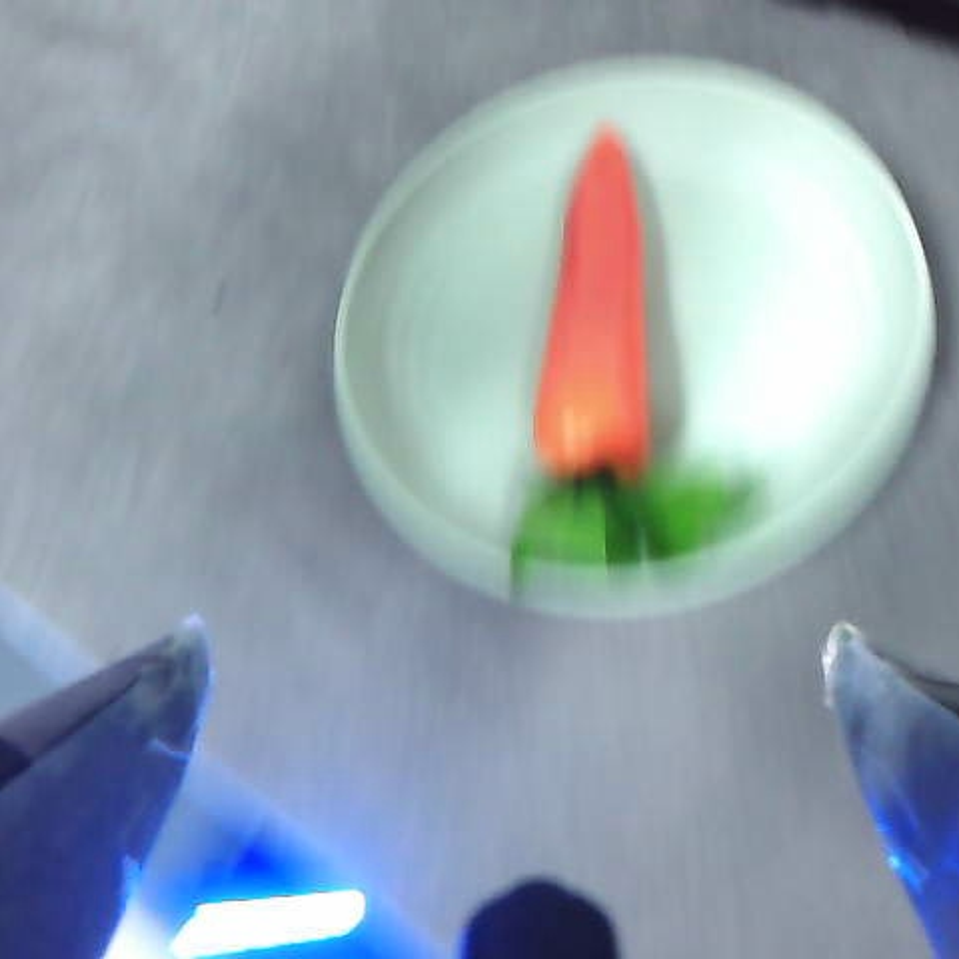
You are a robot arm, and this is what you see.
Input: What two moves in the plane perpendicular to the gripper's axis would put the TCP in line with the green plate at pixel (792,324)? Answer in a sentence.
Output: Shift it 3.7 in to the right and 0.3 in up.
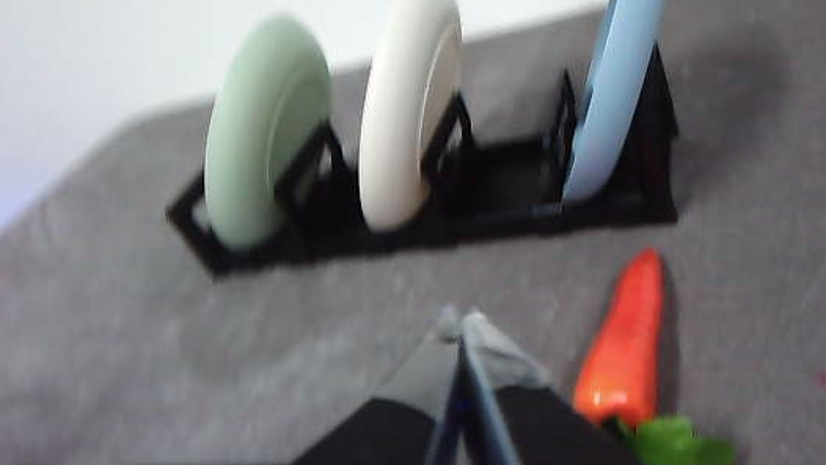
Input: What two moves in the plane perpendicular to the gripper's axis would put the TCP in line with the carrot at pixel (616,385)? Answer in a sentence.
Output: Shift it 2.9 in to the right and 5.4 in down.
